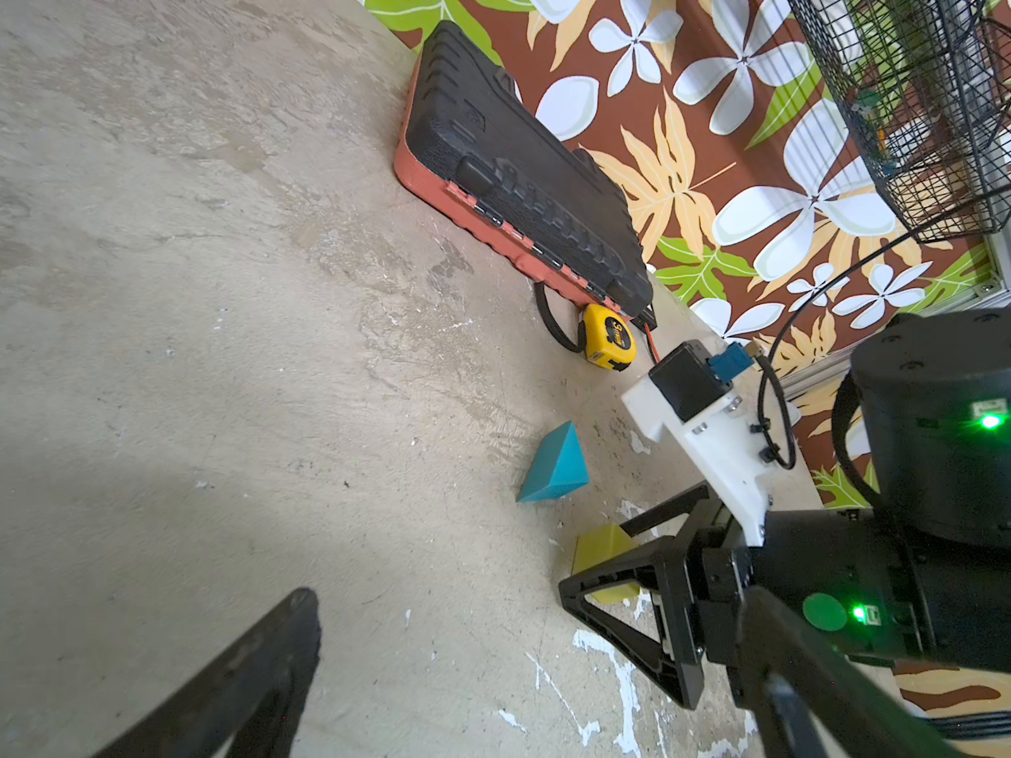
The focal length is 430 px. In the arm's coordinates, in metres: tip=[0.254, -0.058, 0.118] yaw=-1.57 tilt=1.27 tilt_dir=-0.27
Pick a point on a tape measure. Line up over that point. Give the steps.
Tape measure: pixel (609, 336)
Where the gripper would land: (324, 678)
Gap right in the image: about 0.174 m
Gap up in the image: about 0.258 m
Image right, in the arm's axes = (cos(yaw), sin(yaw)) = (cos(-1.57), sin(-1.57)) = (0.001, -1.000)
Image up, in the arm's axes = (-sin(yaw), cos(yaw)) = (1.000, 0.001)
Move = gap right * image right + gap up * image up = 0.174 * (0.001, -1.000) + 0.258 * (1.000, 0.001) = (0.258, -0.174) m
Goal = tip + move = (0.254, -0.058) + (0.258, -0.174) = (0.512, -0.232) m
Distance to move = sqrt(0.258^2 + (-0.174)^2) = 0.311 m
Lined up to begin with (within 0.02 m)? 0.311 >= 0.02, so no
